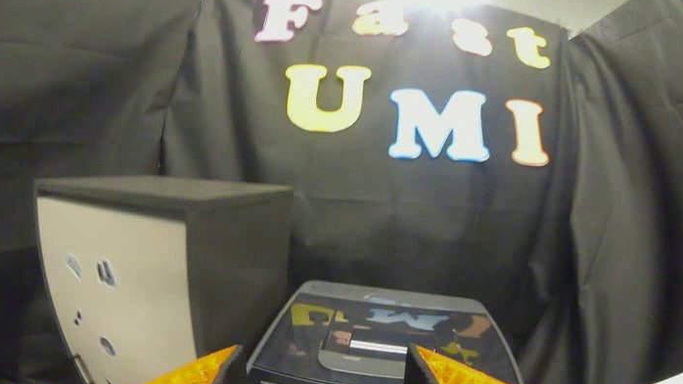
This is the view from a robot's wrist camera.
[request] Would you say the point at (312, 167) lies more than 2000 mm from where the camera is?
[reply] nope
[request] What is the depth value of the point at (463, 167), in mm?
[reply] around 1056 mm
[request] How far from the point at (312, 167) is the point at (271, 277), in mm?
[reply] around 696 mm
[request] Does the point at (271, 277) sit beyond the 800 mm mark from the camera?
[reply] nope
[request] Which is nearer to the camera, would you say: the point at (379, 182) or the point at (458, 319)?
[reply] the point at (458, 319)
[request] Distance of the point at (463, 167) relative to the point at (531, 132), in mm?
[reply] around 347 mm
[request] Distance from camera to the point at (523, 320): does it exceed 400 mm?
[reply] yep
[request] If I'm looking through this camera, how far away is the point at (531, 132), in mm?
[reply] around 1032 mm
